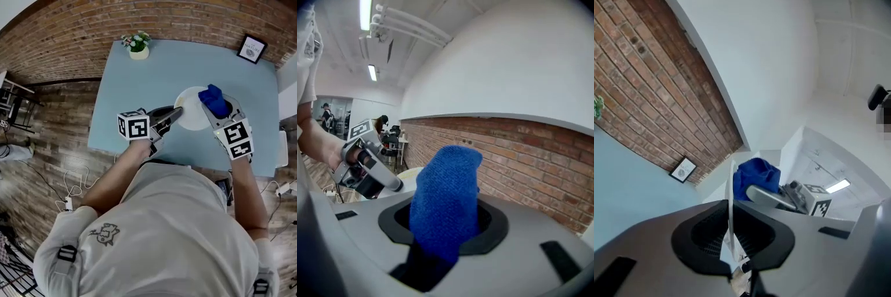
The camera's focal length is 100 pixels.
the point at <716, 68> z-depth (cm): 39.5
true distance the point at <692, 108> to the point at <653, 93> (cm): 24.7
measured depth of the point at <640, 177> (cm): 34.5
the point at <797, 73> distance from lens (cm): 83.5
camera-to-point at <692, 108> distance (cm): 54.7
